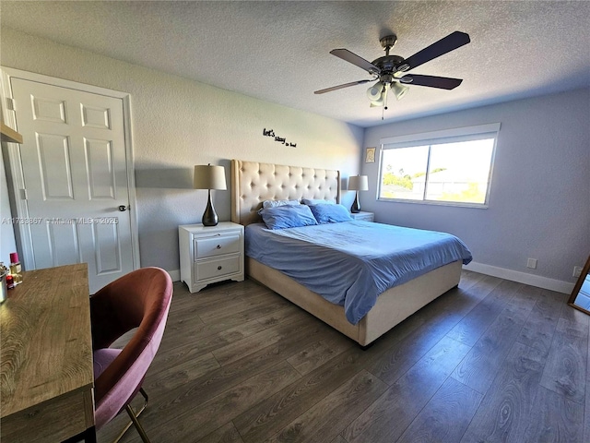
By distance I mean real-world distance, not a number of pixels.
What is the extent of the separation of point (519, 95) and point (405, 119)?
1498 mm

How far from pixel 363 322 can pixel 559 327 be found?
6.33 feet

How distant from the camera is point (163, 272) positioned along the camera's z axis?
1119 mm

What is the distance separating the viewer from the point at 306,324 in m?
2.15

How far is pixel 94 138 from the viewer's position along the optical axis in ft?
7.72

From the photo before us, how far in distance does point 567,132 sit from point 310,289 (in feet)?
11.6

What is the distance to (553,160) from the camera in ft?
9.48

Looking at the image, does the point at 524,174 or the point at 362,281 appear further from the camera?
the point at 524,174

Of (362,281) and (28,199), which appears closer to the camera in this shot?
(362,281)

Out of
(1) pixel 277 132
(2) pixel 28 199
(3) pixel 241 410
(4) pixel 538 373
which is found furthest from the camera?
(1) pixel 277 132

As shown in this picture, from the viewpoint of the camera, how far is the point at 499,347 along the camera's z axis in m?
1.89

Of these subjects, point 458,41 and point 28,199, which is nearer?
point 458,41

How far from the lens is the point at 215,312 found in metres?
2.30

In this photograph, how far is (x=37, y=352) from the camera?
671 mm

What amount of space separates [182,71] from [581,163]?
15.2 feet

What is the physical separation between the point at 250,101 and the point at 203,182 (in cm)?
143

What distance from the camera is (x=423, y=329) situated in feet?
6.91

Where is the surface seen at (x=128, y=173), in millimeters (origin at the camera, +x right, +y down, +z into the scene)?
(-1771, -515, 2533)

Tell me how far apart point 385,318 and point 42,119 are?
11.3 feet

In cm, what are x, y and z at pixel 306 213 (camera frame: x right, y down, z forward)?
(16, -11, 337)

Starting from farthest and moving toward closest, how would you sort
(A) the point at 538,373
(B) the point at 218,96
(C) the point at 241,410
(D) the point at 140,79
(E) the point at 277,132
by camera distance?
(E) the point at 277,132
(B) the point at 218,96
(D) the point at 140,79
(A) the point at 538,373
(C) the point at 241,410

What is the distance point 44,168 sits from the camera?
2.17 m

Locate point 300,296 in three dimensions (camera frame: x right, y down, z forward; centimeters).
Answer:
(6, 74, 236)
